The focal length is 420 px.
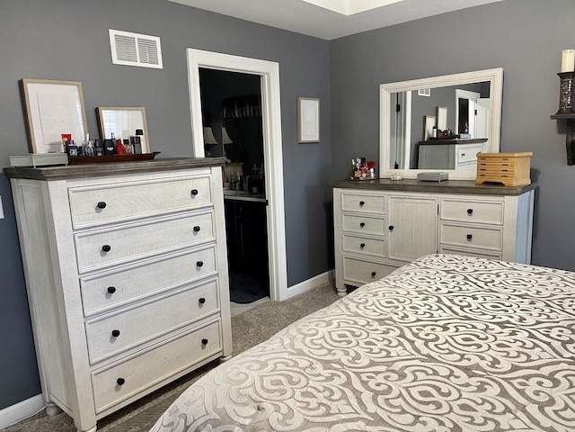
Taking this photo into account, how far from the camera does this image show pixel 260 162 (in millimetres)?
4840

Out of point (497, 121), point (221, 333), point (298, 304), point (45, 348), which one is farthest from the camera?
point (298, 304)

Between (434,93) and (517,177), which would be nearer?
(517,177)

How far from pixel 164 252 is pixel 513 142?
104 inches

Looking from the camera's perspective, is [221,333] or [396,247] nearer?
[221,333]

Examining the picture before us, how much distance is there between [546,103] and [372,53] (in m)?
1.51

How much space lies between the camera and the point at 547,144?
300cm

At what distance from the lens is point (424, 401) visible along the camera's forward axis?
39.9 inches

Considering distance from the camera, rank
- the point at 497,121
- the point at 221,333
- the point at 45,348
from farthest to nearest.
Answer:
the point at 497,121 → the point at 221,333 → the point at 45,348

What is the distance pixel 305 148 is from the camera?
3951 millimetres

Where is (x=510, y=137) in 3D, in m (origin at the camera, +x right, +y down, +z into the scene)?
(1.69, -0.59, 3.16)

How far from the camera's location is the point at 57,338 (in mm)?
2092

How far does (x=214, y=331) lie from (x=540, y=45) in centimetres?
298

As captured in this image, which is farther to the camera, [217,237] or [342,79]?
[342,79]

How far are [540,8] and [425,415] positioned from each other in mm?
3087

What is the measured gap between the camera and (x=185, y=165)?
2.32m

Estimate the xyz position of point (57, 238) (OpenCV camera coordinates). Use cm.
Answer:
(-103, 10, 187)

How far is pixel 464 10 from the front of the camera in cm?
324

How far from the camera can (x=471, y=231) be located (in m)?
3.02

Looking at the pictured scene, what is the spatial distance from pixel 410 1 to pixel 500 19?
27.4 inches

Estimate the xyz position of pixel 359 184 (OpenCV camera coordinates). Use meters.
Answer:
(0.62, -0.27, 3.57)

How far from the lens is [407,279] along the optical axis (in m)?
1.85

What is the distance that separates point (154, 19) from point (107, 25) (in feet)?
1.09
